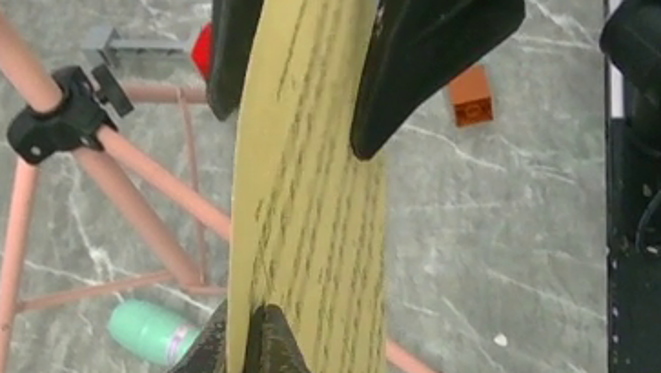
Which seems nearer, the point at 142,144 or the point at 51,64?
the point at 142,144

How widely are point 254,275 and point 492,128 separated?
574mm

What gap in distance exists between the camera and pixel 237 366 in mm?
108

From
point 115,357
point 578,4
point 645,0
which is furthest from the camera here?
point 578,4

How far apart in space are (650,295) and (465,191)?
16.3 cm

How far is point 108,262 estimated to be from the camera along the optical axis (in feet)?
2.285

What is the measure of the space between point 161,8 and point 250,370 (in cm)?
82.2

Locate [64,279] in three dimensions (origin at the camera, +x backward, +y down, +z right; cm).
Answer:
(-69.6, 8.4, -24.1)

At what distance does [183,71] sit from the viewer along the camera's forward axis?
81.1 cm

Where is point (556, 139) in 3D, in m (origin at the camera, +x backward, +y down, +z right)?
(-0.664, -0.038, 0.186)

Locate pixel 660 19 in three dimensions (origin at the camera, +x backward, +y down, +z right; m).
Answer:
(-0.527, -0.108, 0.213)

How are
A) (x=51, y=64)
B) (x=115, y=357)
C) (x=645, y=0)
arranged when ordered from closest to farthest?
1. (x=645, y=0)
2. (x=115, y=357)
3. (x=51, y=64)

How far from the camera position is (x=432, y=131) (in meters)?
0.697

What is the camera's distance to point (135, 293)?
2.199ft

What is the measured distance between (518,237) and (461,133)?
0.113 m

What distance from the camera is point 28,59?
1.341ft

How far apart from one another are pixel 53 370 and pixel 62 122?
0.973 ft

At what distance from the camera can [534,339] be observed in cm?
57.1

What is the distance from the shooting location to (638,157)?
626 mm

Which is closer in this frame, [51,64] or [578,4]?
[578,4]

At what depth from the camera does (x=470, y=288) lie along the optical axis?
1.986ft

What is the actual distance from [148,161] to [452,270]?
0.883ft

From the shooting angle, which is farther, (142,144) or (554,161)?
(142,144)
